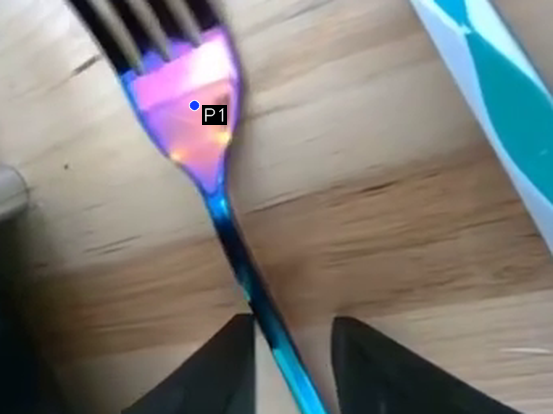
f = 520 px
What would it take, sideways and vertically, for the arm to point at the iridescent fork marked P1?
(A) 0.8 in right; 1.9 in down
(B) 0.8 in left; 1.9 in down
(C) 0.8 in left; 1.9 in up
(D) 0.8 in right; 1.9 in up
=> C
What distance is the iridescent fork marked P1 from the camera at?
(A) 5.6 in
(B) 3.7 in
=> B
